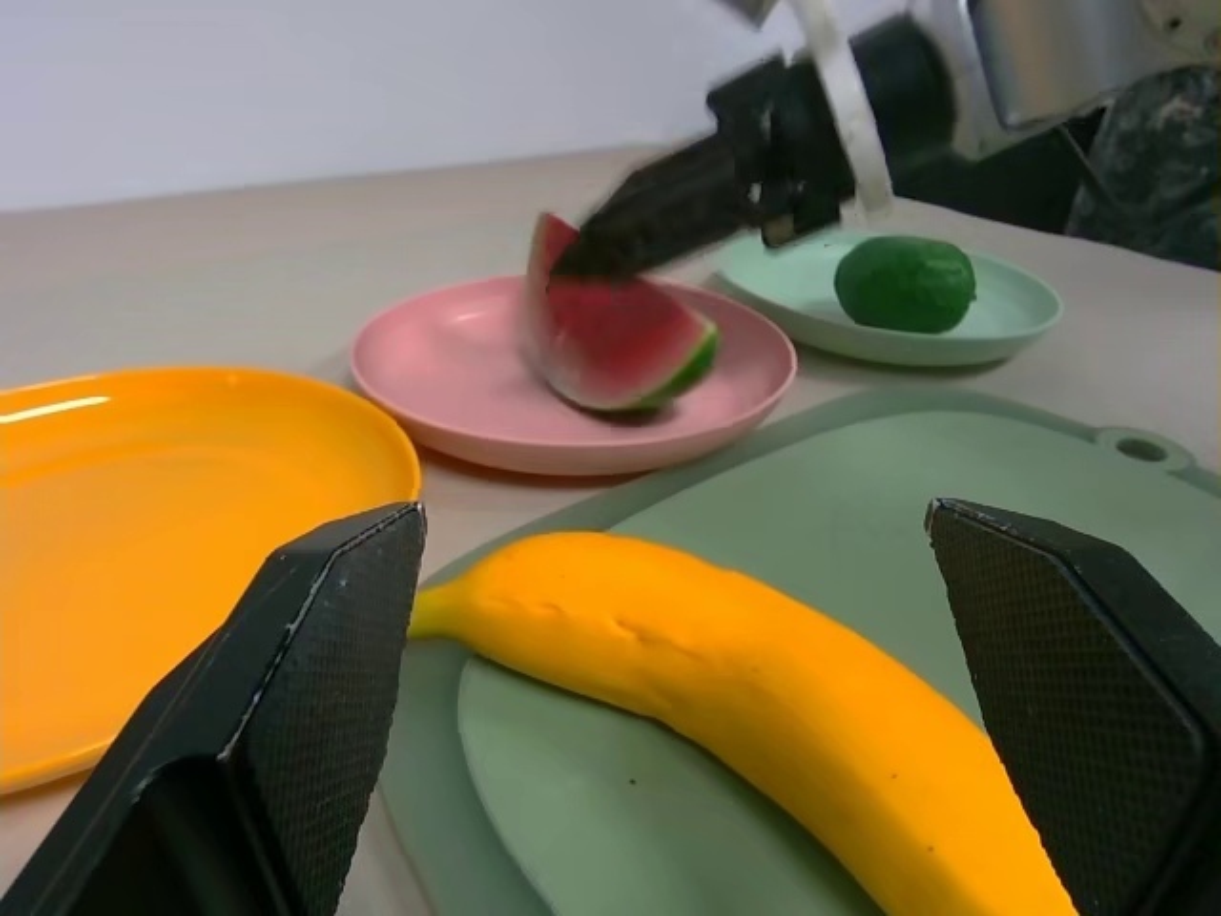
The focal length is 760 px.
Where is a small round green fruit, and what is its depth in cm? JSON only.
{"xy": [907, 281], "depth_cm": 38.7}
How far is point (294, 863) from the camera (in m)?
0.063
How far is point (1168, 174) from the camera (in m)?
0.874
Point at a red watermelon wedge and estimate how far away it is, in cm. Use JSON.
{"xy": [611, 342], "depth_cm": 30.7}
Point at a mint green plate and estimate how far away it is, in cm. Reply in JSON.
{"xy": [993, 315], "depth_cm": 45.0}
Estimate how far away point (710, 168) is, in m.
0.248
